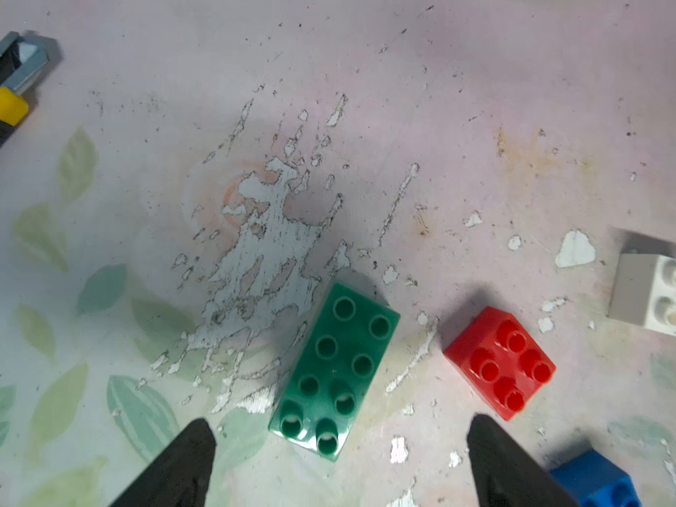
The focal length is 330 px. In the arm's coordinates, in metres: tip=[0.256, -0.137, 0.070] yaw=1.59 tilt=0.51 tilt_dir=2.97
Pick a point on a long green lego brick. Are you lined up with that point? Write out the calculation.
Long green lego brick: at (334, 369)
Where the gripper would land: (330, 369)
Offset right in the picture ≈ 0.001 m
Offset up in the picture ≈ 0.000 m
Picture right, in the arm's axes = (cos(yaw), sin(yaw)) = (cos(1.59), sin(1.59)) = (-0.019, 1.000)
Picture up, in the arm's axes = (-sin(yaw), cos(yaw)) = (-1.000, -0.019)
Move = offset right × picture right + offset up × picture up = 0.001 × (-0.019, 1.000) + 0.000 × (-1.000, -0.019) = (0.000, 0.001) m
Target = tip + move = (0.256, -0.137) + (0.000, 0.001) = (0.256, -0.136) m
Length of the move = √(0.000² + 0.001²) = 0.001 m
Lined up (within 0.02 m)? 0.001 < 0.02, so yes
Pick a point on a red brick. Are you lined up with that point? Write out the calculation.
Red brick: at (499, 361)
Where the gripper would land: (330, 369)
Offset right in the picture ≈ 0.072 m
Offset up in the picture ≈ 0.001 m
Picture right, in the arm's axes = (cos(yaw), sin(yaw)) = (cos(1.59), sin(1.59)) = (-0.019, 1.000)
Picture up, in the arm's axes = (-sin(yaw), cos(yaw)) = (-1.000, -0.019)
Move = offset right × picture right + offset up × picture up = 0.072 × (-0.019, 1.000) + 0.001 × (-1.000, -0.019) = (-0.002, 0.072) m
Target = tip + move = (0.256, -0.137) + (-0.002, 0.072) = (0.254, -0.065) m
Length of the move = √((-0.002)² + 0.072²) = 0.072 m
Lined up (within 0.02 m)? 0.072 ≥ 0.02, so no
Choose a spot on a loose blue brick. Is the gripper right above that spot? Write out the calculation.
Loose blue brick: at (593, 481)
Where the gripper would land: (330, 369)
Offset right in the picture ≈ 0.118 m
Offset up in the picture ≈ -0.051 m
Picture right, in the arm's axes = (cos(yaw), sin(yaw)) = (cos(1.59), sin(1.59)) = (-0.019, 1.000)
Picture up, in the arm's axes = (-sin(yaw), cos(yaw)) = (-1.000, -0.019)
Move = offset right × picture right + offset up × picture up = 0.118 × (-0.019, 1.000) + (-0.051) × (-1.000, -0.019) = (0.049, 0.119) m
Target = tip + move = (0.256, -0.137) + (0.049, 0.119) = (0.305, -0.018) m
Length of the move = √(0.049² + 0.119²) = 0.129 m
Lined up (within 0.02 m)? 0.129 ≥ 0.02, so no
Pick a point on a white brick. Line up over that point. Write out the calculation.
White brick: at (664, 298)
Where the gripper would land: (330, 369)
Offset right in the picture ≈ 0.148 m
Offset up in the picture ≈ 0.025 m
Picture right, in the arm's axes = (cos(yaw), sin(yaw)) = (cos(1.59), sin(1.59)) = (-0.019, 1.000)
Picture up, in the arm's axes = (-sin(yaw), cos(yaw)) = (-1.000, -0.019)
Move = offset right × picture right + offset up × picture up = 0.148 × (-0.019, 1.000) + 0.025 × (-1.000, -0.019) = (-0.028, 0.148) m
Target = tip + move = (0.256, -0.137) + (-0.028, 0.148) = (0.228, 0.011) m
Length of the move = √((-0.028)² + 0.148²) = 0.151 m
Lined up already (within 0.02 m)? 0.151 ≥ 0.02, so no
